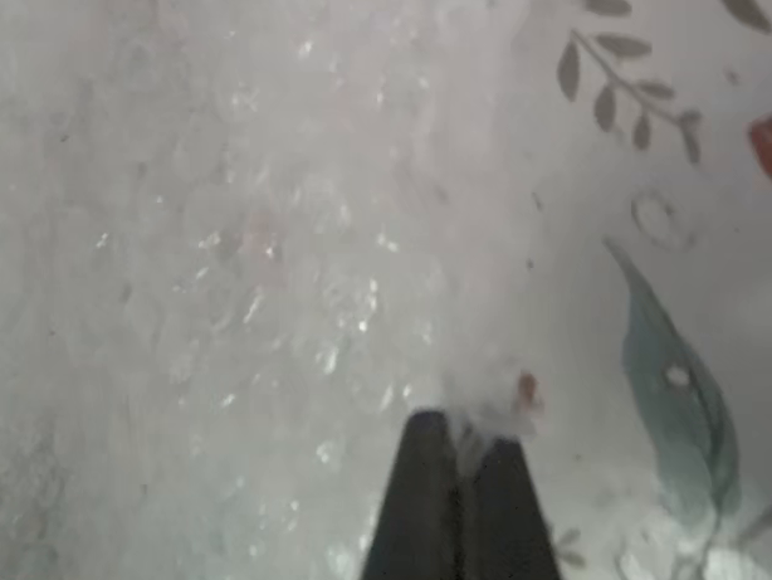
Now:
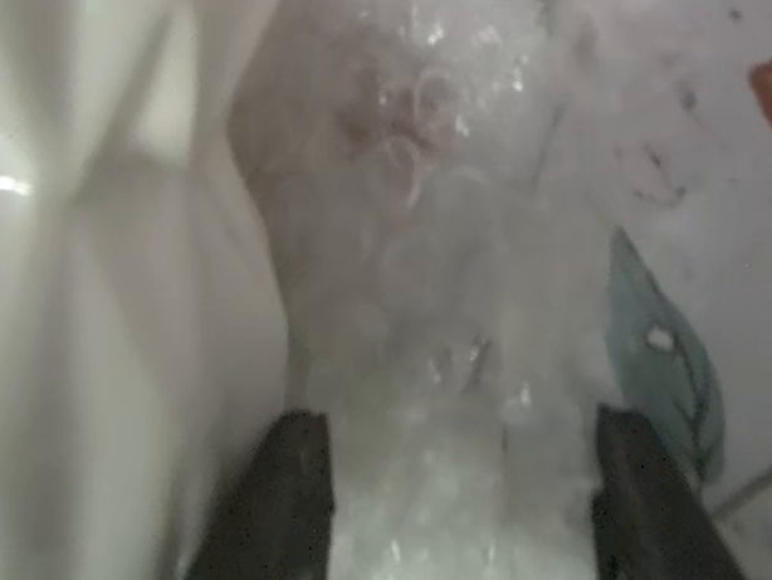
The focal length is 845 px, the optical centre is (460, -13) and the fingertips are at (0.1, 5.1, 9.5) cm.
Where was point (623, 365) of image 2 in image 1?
[644, 400]
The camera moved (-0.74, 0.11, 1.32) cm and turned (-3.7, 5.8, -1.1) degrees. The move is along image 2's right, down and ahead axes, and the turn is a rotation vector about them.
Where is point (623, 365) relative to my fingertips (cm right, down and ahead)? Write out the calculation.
In image 1: (644, 400)
Lens distortion: small
Without the rotation = (644, 400) rotated by (3.7, -5.8, 1.1) degrees = (545, 331)
Parallax in x = 545 - 623 = -78 px
Pixels from centre = 545 - 460 = 85 px
Depth = (focal length × move right - pixels from centre × move ahead) / parallax = (845 × (-0.74) - 85 × 1.32) / (-78) = (-625.3 - 112.2) / (-78) = -737.5 / (-78) = 9.5 cm
Right of the camera ≈ 1.8 cm
Down from the camera ≈ 4.0 cm
From the fingertips = (right, down, depth) - fingertips = (1.8, 4.0, 9.5) - (0.1, 5.1, 9.5) = (1.7, -1.1, 0.0) cm
Would the fingertips close on that exact spot? maybe
